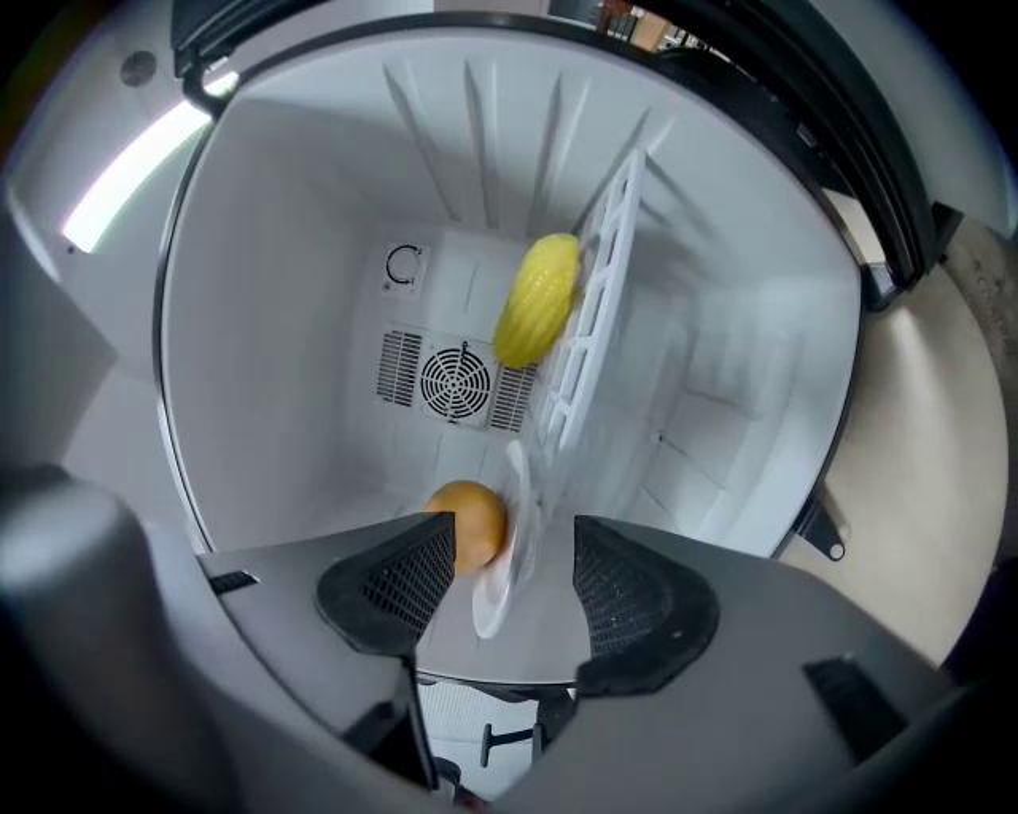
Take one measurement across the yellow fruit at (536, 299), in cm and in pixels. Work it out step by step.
True span ≈ 3.8 cm
Edge pixels: (512, 290), (569, 312)
Apparent span = sqrt((569 - 512)^2 + (312 - 290)^2) = 61 px
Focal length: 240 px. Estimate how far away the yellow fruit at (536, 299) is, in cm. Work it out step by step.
Distance = focal length * true span / apparent span = 240 * 3.8 / 61 = 15.0 cm
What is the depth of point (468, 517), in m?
0.137
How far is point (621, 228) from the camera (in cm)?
9.0
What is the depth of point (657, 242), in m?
0.149
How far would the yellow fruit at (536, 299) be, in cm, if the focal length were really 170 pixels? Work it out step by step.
Distance = focal length * true span / apparent span = 170 * 3.8 / 61 = 10.6 cm
